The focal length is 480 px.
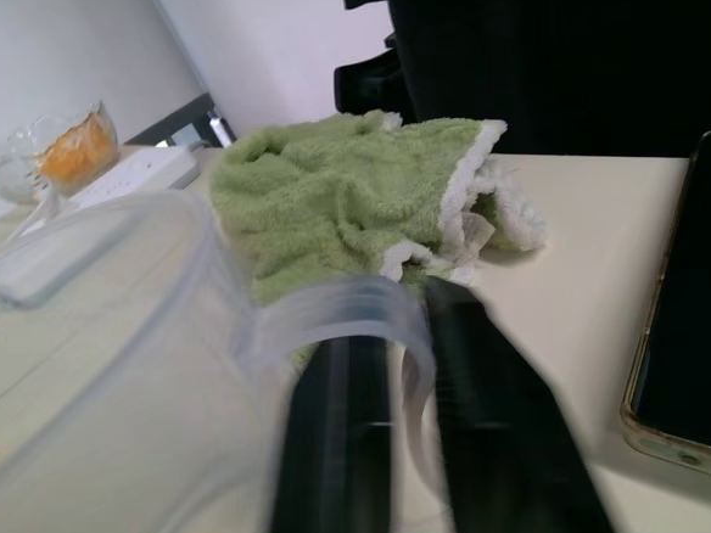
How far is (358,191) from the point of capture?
0.231 m

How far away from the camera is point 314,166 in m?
0.253

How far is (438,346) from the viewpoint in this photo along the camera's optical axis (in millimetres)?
73

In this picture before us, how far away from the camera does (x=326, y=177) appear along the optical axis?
0.791 ft

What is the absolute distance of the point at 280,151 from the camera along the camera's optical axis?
28.0 cm

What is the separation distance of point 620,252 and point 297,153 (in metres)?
0.163

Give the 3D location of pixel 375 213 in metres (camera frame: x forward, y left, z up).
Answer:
(0.222, -0.009, 0.024)

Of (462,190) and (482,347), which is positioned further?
(462,190)

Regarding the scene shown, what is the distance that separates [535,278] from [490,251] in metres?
0.026

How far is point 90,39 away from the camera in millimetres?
784

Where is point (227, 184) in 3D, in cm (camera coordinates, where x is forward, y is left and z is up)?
(25.2, 6.7, 4.3)

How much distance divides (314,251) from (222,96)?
2.634ft

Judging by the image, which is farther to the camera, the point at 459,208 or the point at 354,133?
the point at 354,133

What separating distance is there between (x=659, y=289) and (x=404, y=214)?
10.3cm

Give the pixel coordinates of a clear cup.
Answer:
[115,342]

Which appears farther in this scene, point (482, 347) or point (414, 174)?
point (414, 174)

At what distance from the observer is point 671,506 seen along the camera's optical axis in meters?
0.120

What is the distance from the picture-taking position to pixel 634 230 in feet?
0.646
